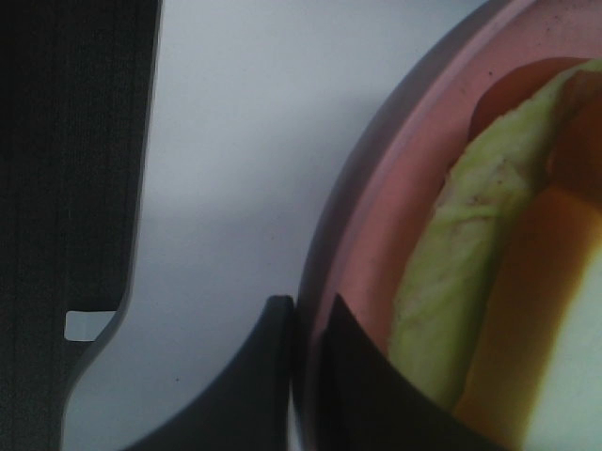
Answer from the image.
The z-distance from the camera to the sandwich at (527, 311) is 0.112 m.
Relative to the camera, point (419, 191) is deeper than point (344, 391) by 0.045 m.
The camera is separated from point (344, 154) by 0.278 m.
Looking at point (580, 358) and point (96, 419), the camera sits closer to point (580, 358).
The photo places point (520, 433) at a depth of 0.111 m.
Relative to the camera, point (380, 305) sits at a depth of 0.124 m.
